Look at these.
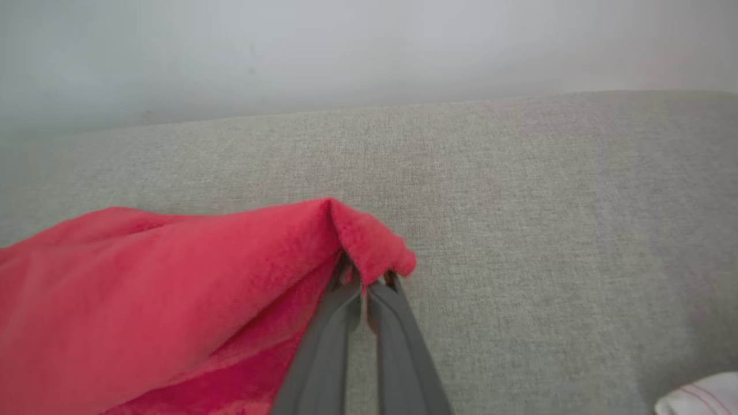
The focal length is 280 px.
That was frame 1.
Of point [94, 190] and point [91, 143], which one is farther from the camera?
That would be point [91, 143].
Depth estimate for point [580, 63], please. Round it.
About 33 cm.
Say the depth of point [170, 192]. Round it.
20 cm or so.
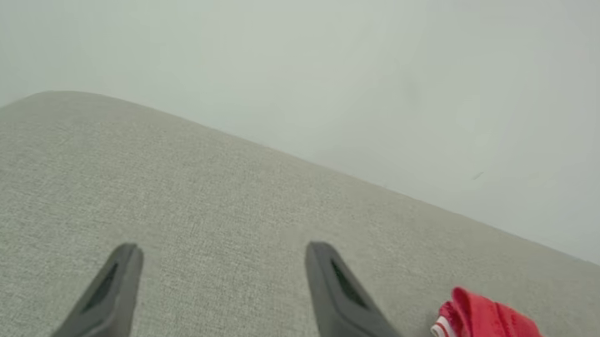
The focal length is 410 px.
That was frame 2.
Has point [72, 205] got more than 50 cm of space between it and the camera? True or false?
False.
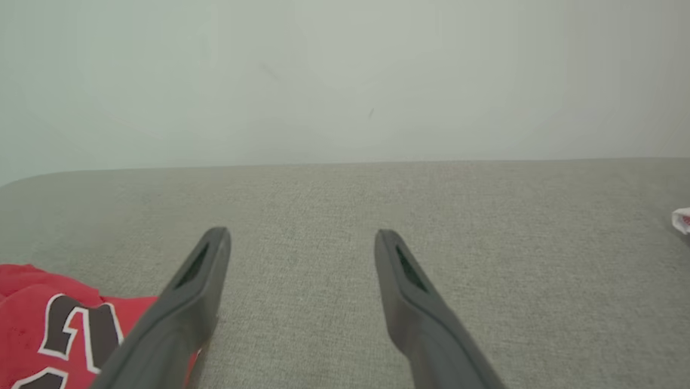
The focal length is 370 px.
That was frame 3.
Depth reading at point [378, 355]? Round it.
Depth: 20 cm.
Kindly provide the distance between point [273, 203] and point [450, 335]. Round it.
Roughly 29 cm in a straight line.
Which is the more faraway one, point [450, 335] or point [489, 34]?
point [489, 34]
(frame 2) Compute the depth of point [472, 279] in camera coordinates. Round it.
About 35 cm.
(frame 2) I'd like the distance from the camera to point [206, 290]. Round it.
Close to 23 cm.
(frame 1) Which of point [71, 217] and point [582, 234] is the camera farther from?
Point [71, 217], I'd say.
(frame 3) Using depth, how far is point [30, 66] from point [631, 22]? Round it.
I get 100 cm.
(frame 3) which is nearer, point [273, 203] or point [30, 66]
Point [273, 203] is the nearer one.
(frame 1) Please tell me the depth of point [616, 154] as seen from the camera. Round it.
20 cm from the camera.
